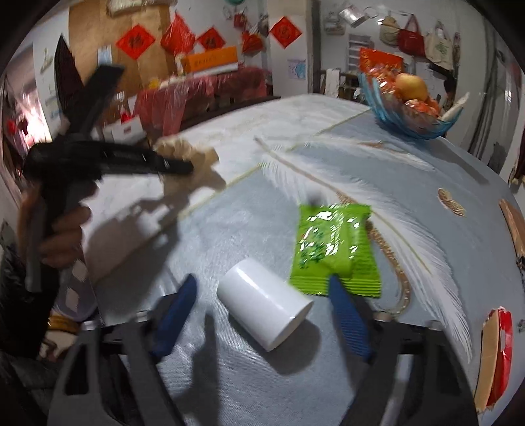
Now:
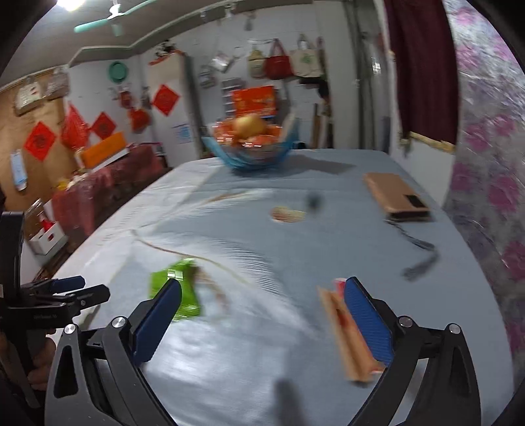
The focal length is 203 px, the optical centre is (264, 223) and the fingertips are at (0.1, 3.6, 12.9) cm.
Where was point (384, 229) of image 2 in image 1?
[515, 270]
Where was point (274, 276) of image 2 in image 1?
[451, 273]
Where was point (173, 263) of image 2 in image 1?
[334, 203]
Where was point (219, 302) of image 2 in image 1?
[399, 282]
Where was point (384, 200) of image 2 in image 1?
[520, 240]
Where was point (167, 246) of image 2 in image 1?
[319, 176]
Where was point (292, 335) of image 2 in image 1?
[460, 352]
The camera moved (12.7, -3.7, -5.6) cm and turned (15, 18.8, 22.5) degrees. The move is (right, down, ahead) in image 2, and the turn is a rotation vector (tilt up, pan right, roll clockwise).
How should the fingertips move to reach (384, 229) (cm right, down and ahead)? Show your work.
Same point in image 1: (515, 270)
Lens distortion: too large to triangulate
Estimated depth: about 25.2 cm
Right of the camera: about 17.1 cm
Down from the camera: about 0.9 cm
Offset = (right, down, depth) - fingertips = (17.1, 0.9, 25.2) - (0.1, 3.6, 12.9) = (17.0, -2.7, 12.3) cm
Between the fingers? no
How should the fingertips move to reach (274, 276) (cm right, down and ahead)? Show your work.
Same point in image 1: (451, 273)
Lens distortion: too large to triangulate
Estimated depth: about 22.2 cm
Right of the camera = (x - centre x) * depth / focal length = (274 - 264) * 22.2 / 203 = 1.1 cm
Down from the camera = (y - centre y) * depth / focal length = (276 - 223) * 22.2 / 203 = 5.8 cm
Offset = (right, down, depth) - fingertips = (1.1, 5.8, 22.2) - (0.1, 3.6, 12.9) = (1.0, 2.2, 9.3) cm
Between the fingers? no
